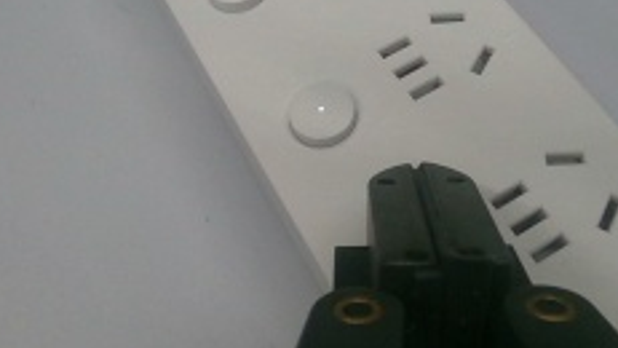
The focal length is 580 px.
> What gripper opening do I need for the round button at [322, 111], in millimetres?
15
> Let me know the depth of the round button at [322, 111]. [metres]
0.125
